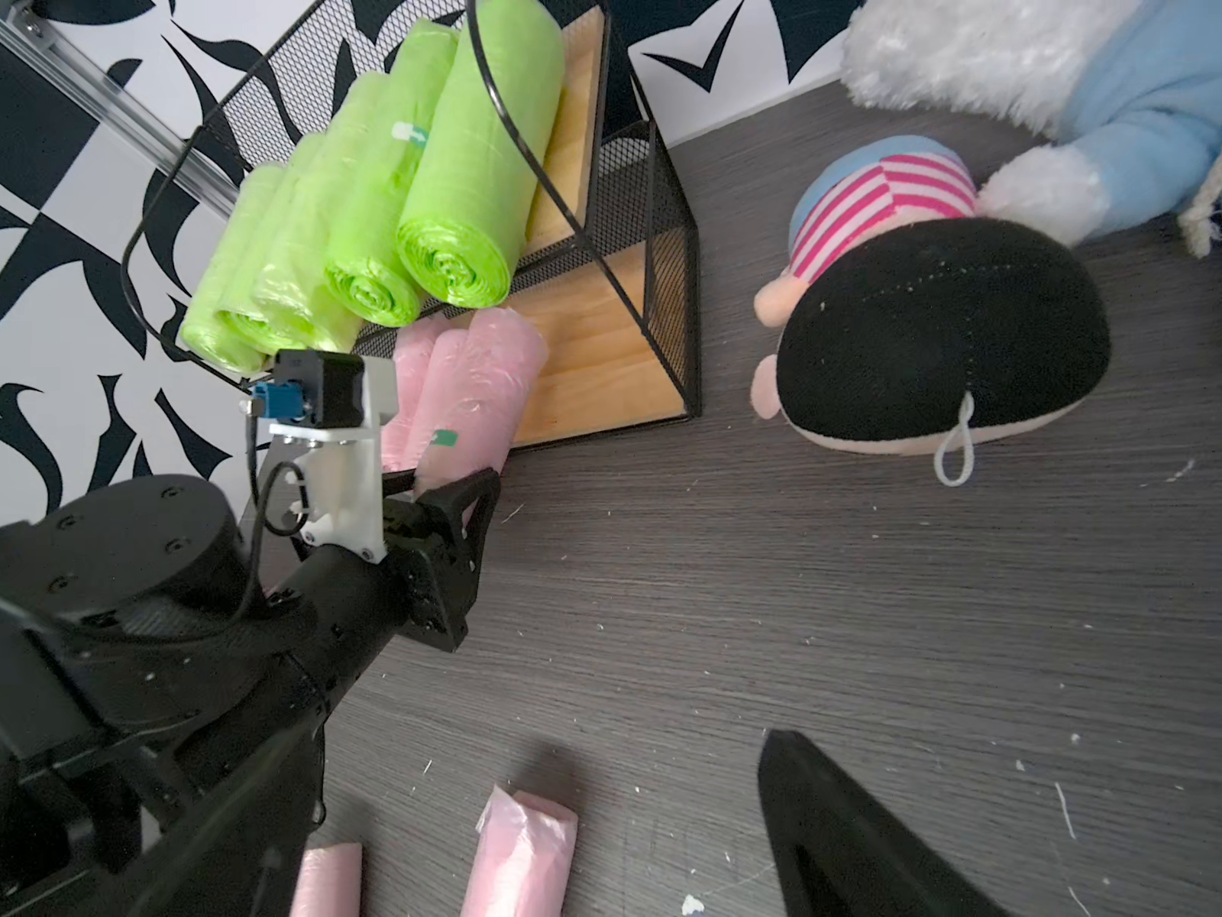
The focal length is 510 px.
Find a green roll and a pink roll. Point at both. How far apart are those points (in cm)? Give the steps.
Green roll: pixel (463, 218), depth ≈ 19.5 cm
Pink roll: pixel (530, 829), depth ≈ 25.6 cm
Offset across the image ≈ 25.8 cm
Depth offset = 25.6 - 19.5 = 6.1 cm
Total distance = sqrt(offset across the image^2 + depth offset^2) = sqrt(25.8^2 + 6.1^2) = 26.5 cm
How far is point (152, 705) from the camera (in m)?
0.155
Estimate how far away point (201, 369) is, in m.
0.674
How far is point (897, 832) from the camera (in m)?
0.067
